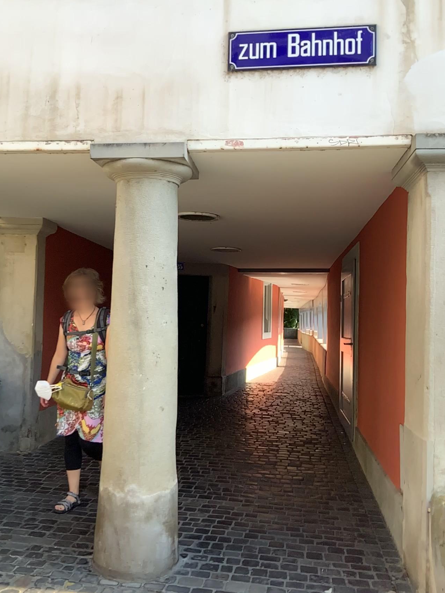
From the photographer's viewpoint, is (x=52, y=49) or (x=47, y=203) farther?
(x=47, y=203)

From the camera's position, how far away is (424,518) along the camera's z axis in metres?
2.66

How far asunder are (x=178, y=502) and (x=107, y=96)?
8.82 feet

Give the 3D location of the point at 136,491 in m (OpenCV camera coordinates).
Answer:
(-0.44, 1.00, 2.87)

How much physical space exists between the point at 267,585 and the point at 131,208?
6.70ft

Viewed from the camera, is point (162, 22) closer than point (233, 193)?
Yes

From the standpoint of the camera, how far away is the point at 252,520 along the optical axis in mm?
3648

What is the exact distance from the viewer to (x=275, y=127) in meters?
2.87

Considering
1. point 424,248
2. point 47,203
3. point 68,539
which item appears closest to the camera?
point 424,248

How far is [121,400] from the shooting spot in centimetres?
296

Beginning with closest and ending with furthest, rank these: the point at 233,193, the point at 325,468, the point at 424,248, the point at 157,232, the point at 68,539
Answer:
the point at 424,248 → the point at 157,232 → the point at 68,539 → the point at 233,193 → the point at 325,468

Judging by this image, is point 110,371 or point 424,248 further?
point 110,371

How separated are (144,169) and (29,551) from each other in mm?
2179

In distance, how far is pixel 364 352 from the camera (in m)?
4.96

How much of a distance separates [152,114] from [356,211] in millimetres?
2019

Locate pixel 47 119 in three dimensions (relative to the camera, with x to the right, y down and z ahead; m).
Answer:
(-0.95, -0.96, 3.03)

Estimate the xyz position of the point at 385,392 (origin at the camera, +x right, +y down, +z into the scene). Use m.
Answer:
(1.16, 0.68, 4.01)

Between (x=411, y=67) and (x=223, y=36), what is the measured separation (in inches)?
38.2

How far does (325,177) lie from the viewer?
3433mm

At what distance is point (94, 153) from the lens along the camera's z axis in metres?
2.90

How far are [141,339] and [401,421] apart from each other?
4.96ft

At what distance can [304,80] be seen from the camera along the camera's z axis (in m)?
2.85

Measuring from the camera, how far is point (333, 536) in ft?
11.3
